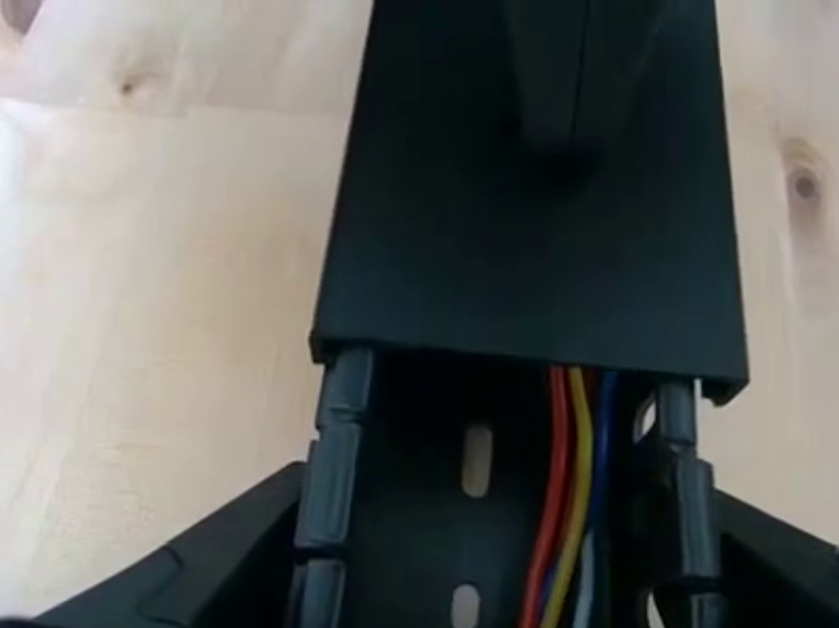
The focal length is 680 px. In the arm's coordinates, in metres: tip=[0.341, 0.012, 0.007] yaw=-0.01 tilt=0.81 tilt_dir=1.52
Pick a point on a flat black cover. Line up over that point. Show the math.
Flat black cover: pixel (524, 232)
Where the gripper would land: (486, 501)
Gap right in the picture: about 0.001 m
Gap up in the picture: about 0.022 m
Picture right, in the arm's axes = (cos(yaw), sin(yaw)) = (cos(-0.01), sin(-0.01)) = (1.000, -0.010)
Picture up, in the arm's axes = (-sin(yaw), cos(yaw)) = (0.010, 1.000)
Move = gap right * picture right + gap up * picture up = 0.001 * (1.000, -0.010) + 0.022 * (0.010, 1.000) = (0.001, 0.022) m
Goal = tip + move = (0.341, 0.012) + (0.001, 0.022) = (0.342, 0.034) m
Distance to move = sqrt(0.001^2 + 0.022^2) = 0.022 m
Lined up already (within 0.02 m)? 0.022 >= 0.02, so no
